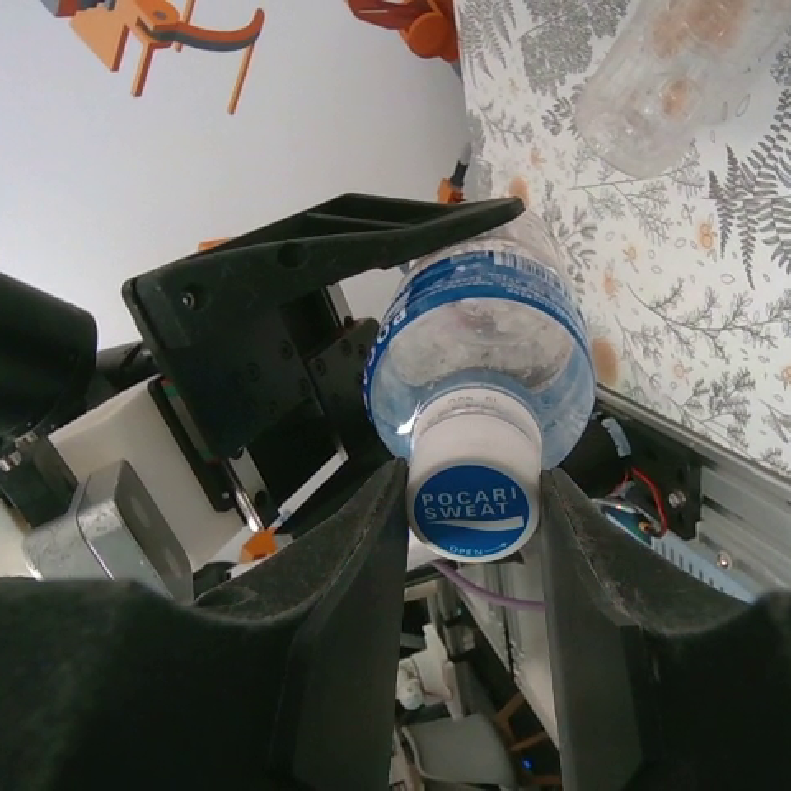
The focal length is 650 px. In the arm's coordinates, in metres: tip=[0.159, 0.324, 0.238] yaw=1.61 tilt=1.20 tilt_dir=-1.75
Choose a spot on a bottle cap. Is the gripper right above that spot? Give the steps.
Bottle cap: at (472, 480)
Going straight down, the gripper lands: right of the picture
Offset right in the picture: about 0.010 m (measured in the arm's xy plane; from this camera angle, the point appears left of the landing spot)
Offset up in the picture: about 0.011 m
Picture right, in the arm's axes = (cos(yaw), sin(yaw)) = (cos(1.61), sin(1.61)) = (-0.039, 0.999)
Picture up, in the arm's axes = (-sin(yaw), cos(yaw)) = (-0.999, -0.039)
Move = offset right * picture right + offset up * picture up = 0.010 * (-0.039, 0.999) + 0.011 * (-0.999, -0.039) = (-0.011, 0.010) m
Target = tip + move = (0.159, 0.324) + (-0.011, 0.010) = (0.148, 0.334) m
Length of the move = sqrt((-0.011)^2 + 0.010^2) = 0.015 m
Lined up (within 0.02 m)? 0.015 < 0.02, so yes
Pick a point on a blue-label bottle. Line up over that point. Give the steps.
Blue-label bottle: at (480, 336)
Going straight down, the gripper lands: right of the picture
Offset right in the picture: about -0.028 m
Offset up in the picture: about 0.017 m
Picture right, in the arm's axes = (cos(yaw), sin(yaw)) = (cos(1.61), sin(1.61)) = (-0.039, 0.999)
Picture up, in the arm's axes = (-sin(yaw), cos(yaw)) = (-0.999, -0.039)
Move = offset right * picture right + offset up * picture up = -0.028 * (-0.039, 0.999) + 0.017 * (-0.999, -0.039) = (-0.016, -0.029) m
Target = tip + move = (0.159, 0.324) + (-0.016, -0.029) = (0.143, 0.295) m
Length of the move = sqrt((-0.016)^2 + (-0.029)^2) = 0.033 m
Lined up before the move (within 0.02 m)? 0.033 >= 0.02, so no
